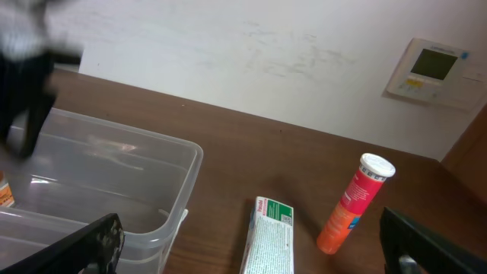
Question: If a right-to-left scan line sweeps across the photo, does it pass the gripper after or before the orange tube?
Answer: after

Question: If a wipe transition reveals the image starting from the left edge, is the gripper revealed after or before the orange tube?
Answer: before

